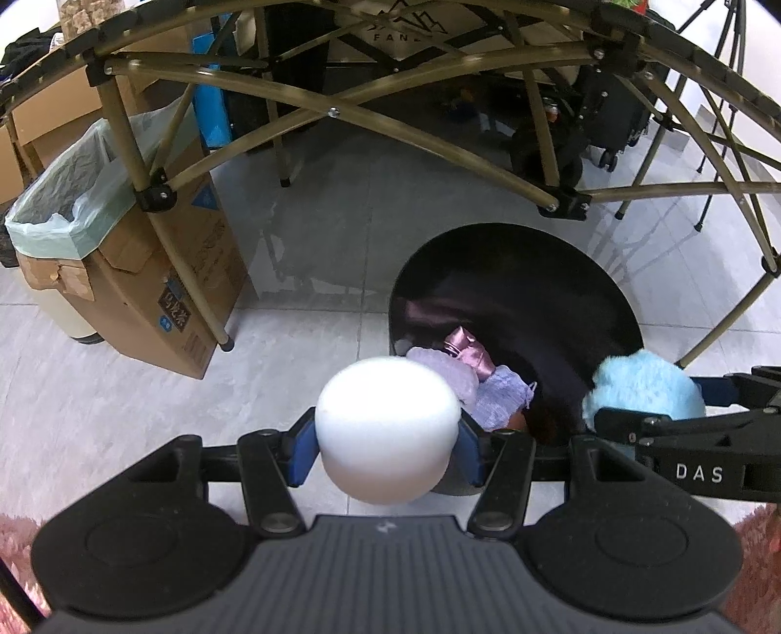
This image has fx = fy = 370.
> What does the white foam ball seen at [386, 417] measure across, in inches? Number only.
2.0
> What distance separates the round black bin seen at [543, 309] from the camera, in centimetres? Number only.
37.9
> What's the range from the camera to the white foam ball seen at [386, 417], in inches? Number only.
4.9
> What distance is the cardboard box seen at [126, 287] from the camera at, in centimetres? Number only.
32.5
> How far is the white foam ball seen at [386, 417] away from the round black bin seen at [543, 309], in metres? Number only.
0.313
